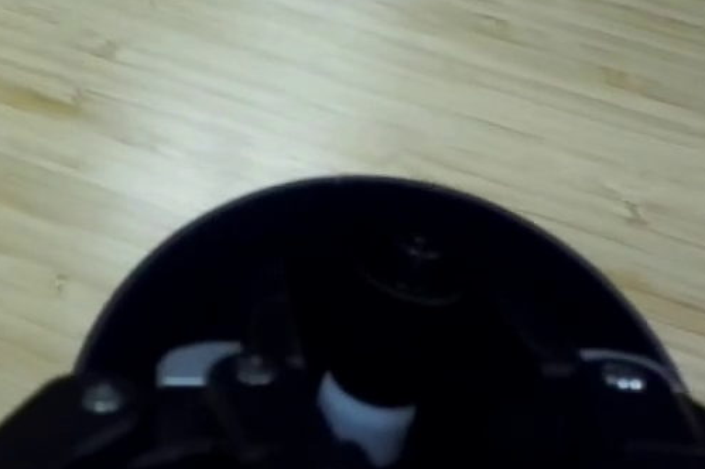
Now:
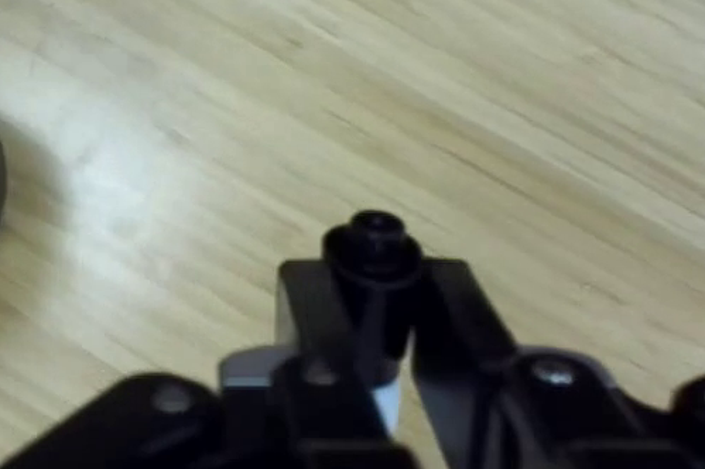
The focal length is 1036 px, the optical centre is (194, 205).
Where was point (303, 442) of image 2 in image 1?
on the gripper
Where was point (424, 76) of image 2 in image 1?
out of view
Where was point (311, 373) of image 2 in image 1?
on the gripper
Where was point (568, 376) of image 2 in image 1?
on the gripper
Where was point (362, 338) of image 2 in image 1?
on the gripper
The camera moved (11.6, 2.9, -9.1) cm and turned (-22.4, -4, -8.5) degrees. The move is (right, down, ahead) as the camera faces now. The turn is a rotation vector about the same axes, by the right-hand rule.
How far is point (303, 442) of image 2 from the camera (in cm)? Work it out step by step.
Match in image 1: it moves with the camera, so can't triangulate
Estimated depth ≈ 10.7 cm
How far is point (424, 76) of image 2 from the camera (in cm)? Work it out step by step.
Match in image 1: out of view, so can't triangulate
Estimated depth ≈ 35.5 cm
